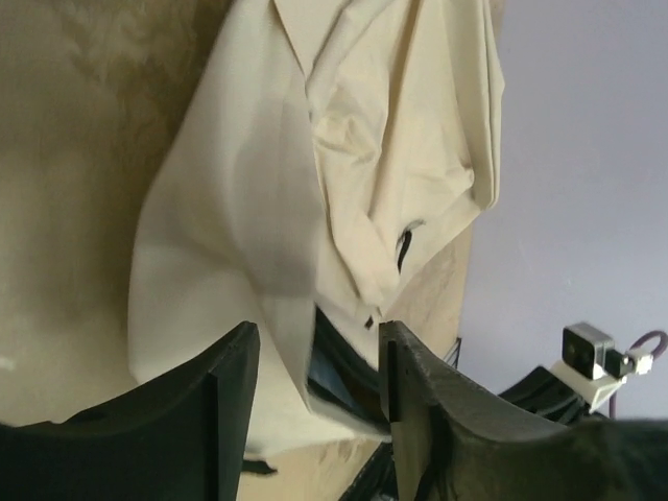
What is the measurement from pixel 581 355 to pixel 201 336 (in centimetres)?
35.1

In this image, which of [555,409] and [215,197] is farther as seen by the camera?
[555,409]

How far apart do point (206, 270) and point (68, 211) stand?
64 millimetres

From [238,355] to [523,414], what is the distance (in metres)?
0.069

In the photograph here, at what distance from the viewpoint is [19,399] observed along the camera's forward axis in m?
0.200

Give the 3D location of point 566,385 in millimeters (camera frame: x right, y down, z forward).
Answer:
(210, 122, 395)

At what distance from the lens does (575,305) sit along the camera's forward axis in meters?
0.721

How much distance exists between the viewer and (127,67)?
8.13 inches

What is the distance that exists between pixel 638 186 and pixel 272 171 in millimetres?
616

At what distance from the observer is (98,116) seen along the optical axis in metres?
0.201

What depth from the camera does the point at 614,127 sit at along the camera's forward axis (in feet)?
2.002

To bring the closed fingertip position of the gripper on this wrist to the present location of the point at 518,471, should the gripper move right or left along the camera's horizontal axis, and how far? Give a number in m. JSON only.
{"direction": "right", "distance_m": 0.022}

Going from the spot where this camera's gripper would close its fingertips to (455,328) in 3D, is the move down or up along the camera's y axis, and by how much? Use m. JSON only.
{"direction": "down", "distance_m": 0.120}

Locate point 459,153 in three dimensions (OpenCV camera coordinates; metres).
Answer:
(0.126, -0.097, 0.446)

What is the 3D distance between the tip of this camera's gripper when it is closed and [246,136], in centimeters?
10.3

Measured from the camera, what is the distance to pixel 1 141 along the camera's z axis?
0.173 m

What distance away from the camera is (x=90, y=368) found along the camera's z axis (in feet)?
0.742

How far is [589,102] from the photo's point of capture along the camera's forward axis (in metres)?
0.617

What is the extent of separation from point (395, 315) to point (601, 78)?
0.433 meters

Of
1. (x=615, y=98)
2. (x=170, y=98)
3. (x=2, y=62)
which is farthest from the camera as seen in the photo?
(x=615, y=98)

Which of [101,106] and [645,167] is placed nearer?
[101,106]

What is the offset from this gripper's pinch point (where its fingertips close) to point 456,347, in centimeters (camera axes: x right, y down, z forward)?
(24.2, 16.2, 71.7)

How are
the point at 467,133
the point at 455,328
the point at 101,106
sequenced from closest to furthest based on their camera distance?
the point at 101,106, the point at 467,133, the point at 455,328

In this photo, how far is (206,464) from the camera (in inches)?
3.52

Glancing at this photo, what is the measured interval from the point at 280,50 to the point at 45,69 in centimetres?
9.9

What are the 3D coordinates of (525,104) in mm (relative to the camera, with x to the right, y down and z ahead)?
(287, -218, 662)

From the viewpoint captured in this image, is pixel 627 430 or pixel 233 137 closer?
pixel 627 430
